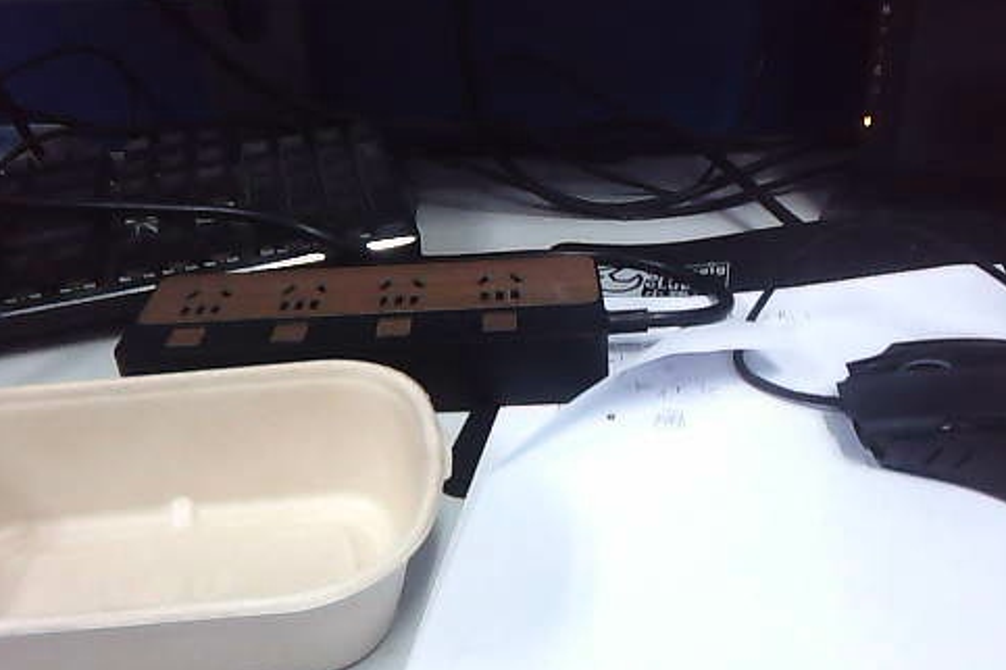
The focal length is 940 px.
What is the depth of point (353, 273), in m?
0.41
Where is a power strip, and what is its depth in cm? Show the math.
Pixel: (490, 331)
Endpoints: (117, 351), (608, 327)
Size in pixels = √((608 - 117)² + (351 - 327)²) = 492 px
Actual size ≈ 19.3 cm
Distance = focal length · actual size / size in pixels = 940 · 19.3 / 492 = 36.9 cm
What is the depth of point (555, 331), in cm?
36.3
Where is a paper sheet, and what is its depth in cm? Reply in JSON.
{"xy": [725, 654], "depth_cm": 26.8}
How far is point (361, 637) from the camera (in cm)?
26.2
